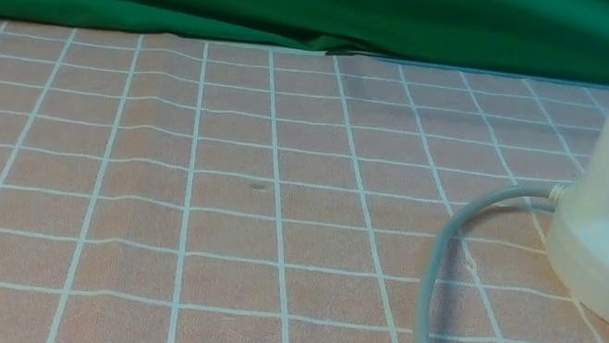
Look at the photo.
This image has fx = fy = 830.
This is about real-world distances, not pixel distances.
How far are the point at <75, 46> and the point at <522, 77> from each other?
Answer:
Approximately 34.4 centimeters
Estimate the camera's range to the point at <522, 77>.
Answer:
Approximately 67.8 centimeters
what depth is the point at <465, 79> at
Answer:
Approximately 65.5 centimeters
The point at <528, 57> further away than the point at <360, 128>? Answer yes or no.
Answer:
Yes
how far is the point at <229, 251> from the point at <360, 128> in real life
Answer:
Approximately 17.5 centimeters
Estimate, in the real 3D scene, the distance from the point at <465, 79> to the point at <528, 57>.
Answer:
Approximately 6.0 centimeters
